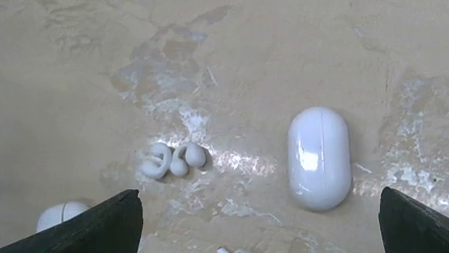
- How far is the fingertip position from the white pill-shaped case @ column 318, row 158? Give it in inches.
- Approx. 4.5 inches
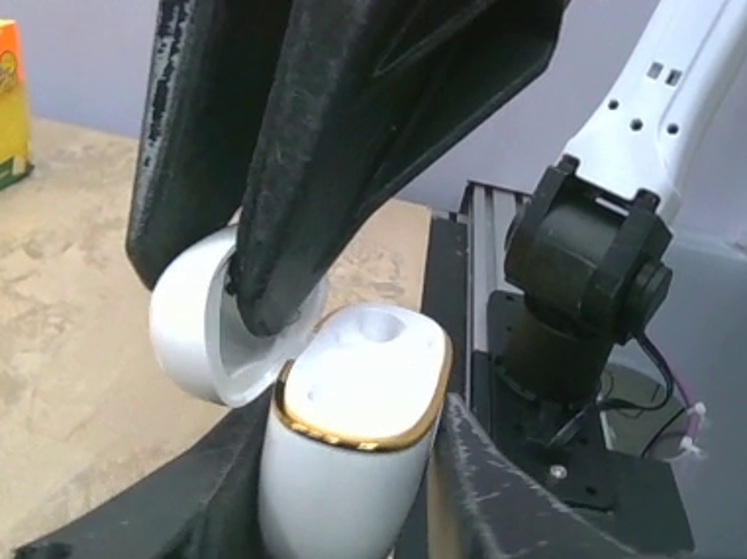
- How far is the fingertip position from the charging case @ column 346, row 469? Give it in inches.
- Approx. 1.9 inches
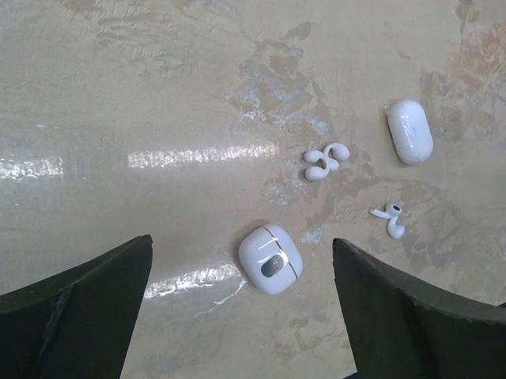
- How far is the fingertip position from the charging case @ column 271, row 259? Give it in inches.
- Approx. 3.8 inches
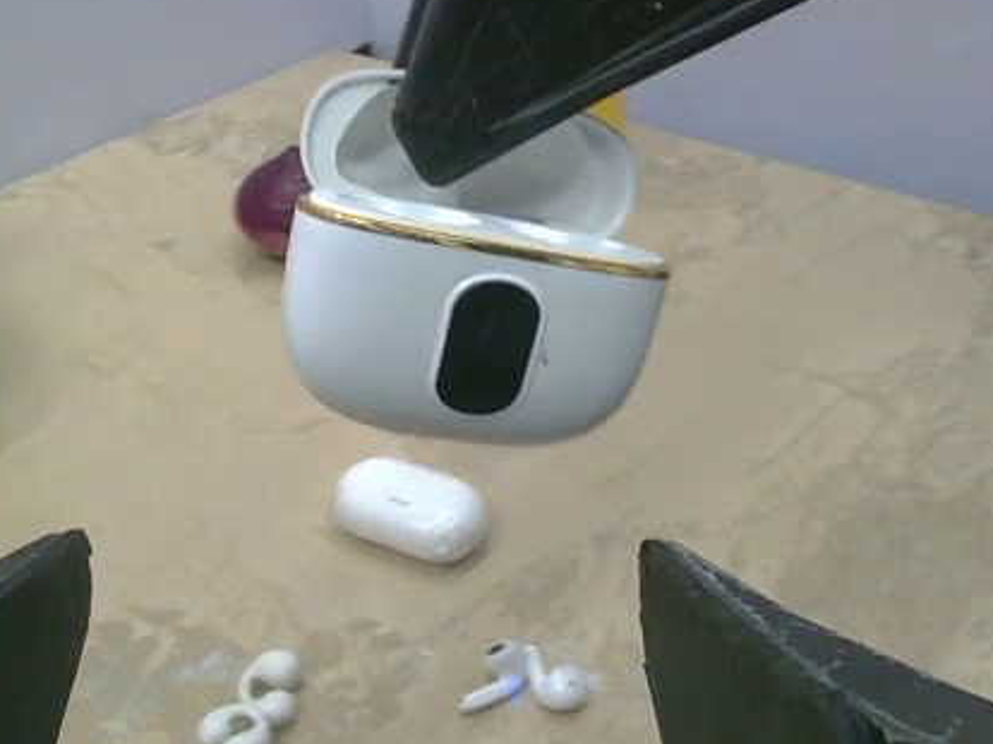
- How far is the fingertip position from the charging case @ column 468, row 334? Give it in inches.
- Approx. 1.8 inches
